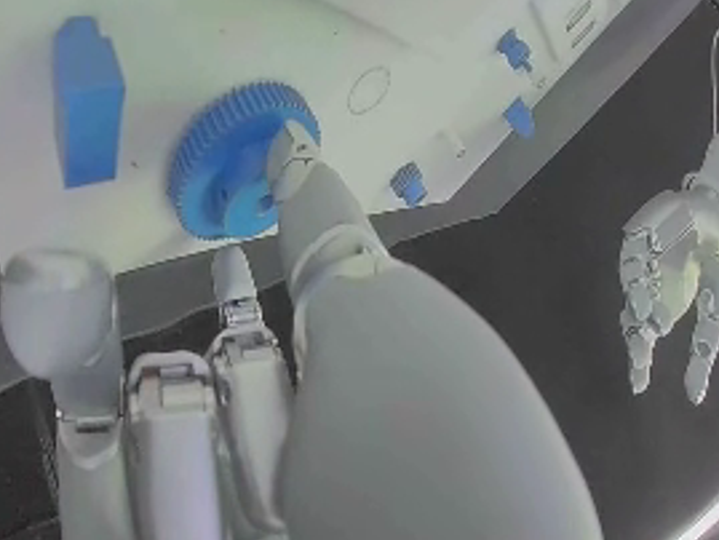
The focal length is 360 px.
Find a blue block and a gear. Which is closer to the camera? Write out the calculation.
Blue block: pixel (89, 100), depth ≈ 5.4 cm
Gear: pixel (239, 161), depth ≈ 11.5 cm
Comparison: 5.4 < 11.5
Closer: blue block
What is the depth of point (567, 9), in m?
0.166
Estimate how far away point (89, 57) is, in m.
0.056
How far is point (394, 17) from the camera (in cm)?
10.7
